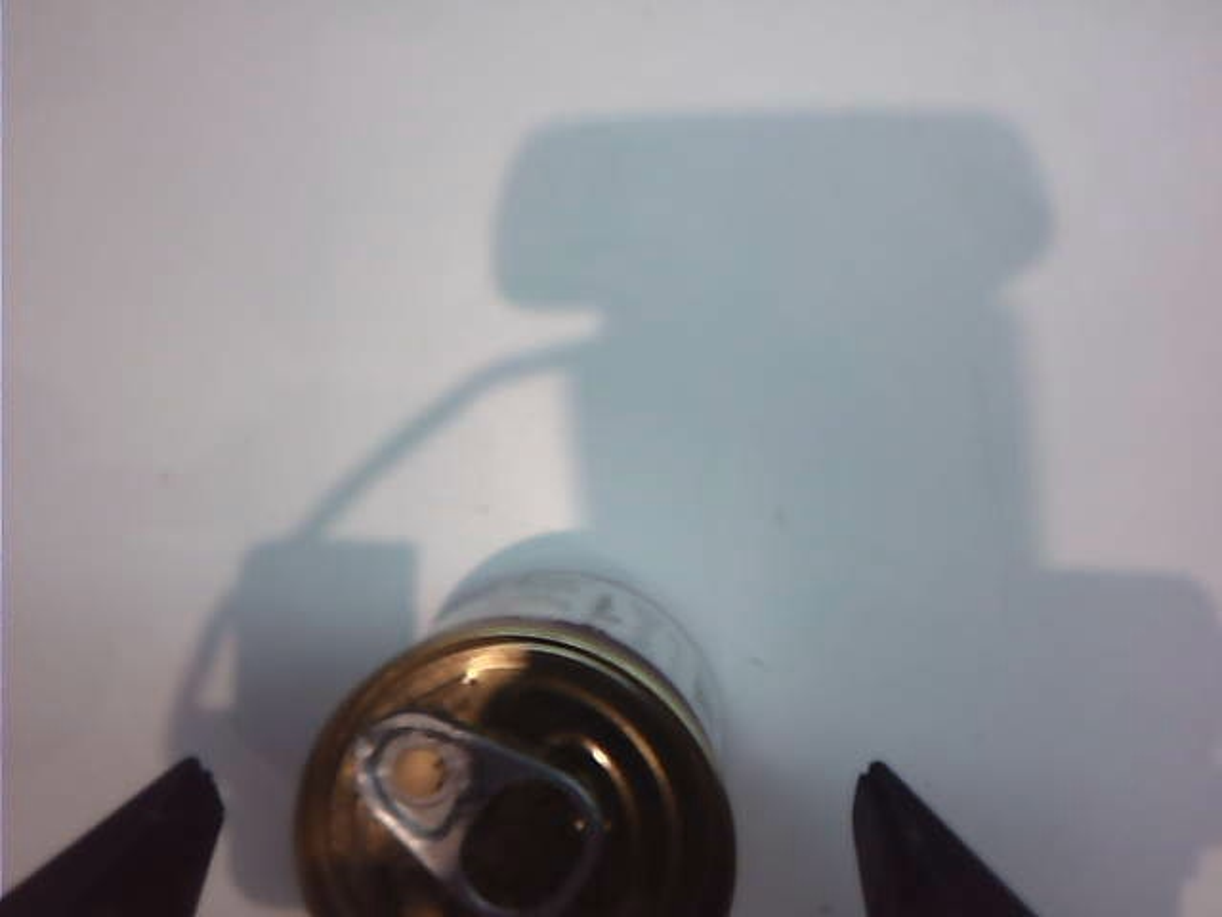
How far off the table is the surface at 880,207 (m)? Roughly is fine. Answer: roughly 0.00 meters
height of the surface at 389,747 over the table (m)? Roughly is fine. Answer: roughly 0.04 meters
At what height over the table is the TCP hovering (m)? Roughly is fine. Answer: roughly 0.05 meters
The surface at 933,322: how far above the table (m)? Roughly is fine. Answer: roughly 0.00 meters
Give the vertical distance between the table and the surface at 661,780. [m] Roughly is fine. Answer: roughly 0.04 meters
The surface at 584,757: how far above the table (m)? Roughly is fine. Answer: roughly 0.04 meters
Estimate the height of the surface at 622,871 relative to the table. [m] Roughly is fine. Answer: roughly 0.03 meters
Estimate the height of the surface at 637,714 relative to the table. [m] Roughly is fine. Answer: roughly 0.04 meters
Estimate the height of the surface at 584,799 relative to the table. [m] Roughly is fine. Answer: roughly 0.04 meters
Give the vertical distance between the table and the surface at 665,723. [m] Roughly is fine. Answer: roughly 0.04 meters
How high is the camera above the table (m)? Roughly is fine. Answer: roughly 0.14 meters
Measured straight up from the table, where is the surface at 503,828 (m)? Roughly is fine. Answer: roughly 0.04 meters
